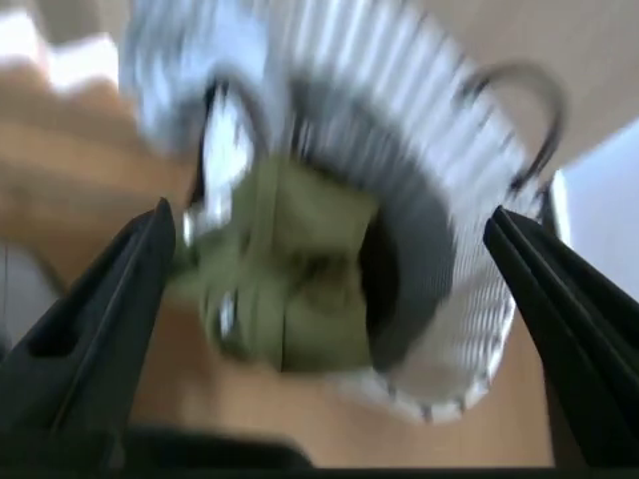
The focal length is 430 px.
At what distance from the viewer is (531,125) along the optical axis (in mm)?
996

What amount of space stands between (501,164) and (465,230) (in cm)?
10.5

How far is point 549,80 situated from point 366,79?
0.476 m

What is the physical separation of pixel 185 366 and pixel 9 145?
1.656 feet

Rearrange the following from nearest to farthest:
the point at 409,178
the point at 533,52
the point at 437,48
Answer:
1. the point at 437,48
2. the point at 409,178
3. the point at 533,52

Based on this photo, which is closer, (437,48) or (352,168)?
(437,48)

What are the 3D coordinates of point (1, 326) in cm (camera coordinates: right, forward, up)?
(-32.1, 42.0, -8.8)

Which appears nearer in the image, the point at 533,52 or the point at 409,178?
the point at 409,178

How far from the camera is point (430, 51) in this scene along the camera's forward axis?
0.513 m

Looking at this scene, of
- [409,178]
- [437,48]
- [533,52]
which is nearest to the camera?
[437,48]

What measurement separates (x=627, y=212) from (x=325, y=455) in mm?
710

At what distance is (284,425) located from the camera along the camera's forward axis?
27.30 inches

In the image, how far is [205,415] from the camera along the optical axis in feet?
2.202

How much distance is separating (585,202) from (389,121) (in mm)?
550

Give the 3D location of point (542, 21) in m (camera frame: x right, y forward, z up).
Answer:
(0.381, 0.751, 0.372)

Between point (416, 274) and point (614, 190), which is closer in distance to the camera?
point (416, 274)

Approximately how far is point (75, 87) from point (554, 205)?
1.058 meters

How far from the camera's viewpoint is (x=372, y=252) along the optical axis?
778mm

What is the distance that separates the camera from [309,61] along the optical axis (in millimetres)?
641

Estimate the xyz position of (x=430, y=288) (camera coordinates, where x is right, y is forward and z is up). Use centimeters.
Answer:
(15.8, 62.5, -6.9)

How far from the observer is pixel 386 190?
2.308ft

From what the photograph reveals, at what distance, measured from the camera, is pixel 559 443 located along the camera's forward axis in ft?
2.694

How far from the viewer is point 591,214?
90.7cm
